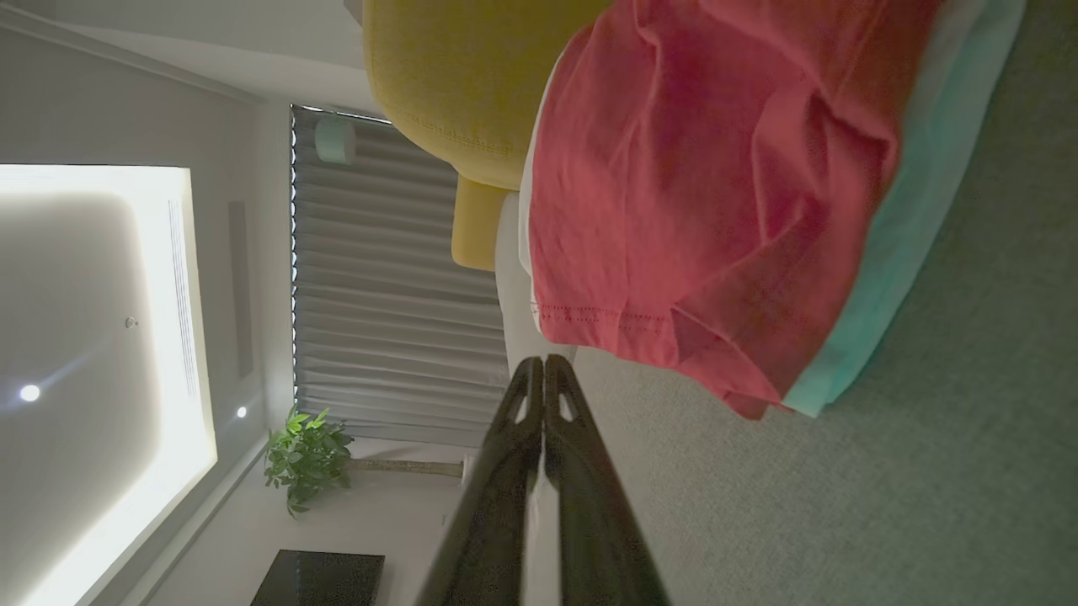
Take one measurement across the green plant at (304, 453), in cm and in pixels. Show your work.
True size ≈ 64.2 cm
Endpoints: (286, 422), (325, 489)
Size in pixels = √((325 - 286)² + (489 - 422)²) = 78 px
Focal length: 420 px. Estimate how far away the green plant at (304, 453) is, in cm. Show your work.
Distance = focal length · true size / size in pixels = 420 · 64.2 / 78 = 345.7 cm
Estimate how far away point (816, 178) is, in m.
0.109
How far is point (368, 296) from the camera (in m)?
3.819
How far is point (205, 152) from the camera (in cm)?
269.3
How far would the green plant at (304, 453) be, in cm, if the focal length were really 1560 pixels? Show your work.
Distance = focal length · true size / size in pixels = 1560 · 64.2 / 78 = 1284.0 cm
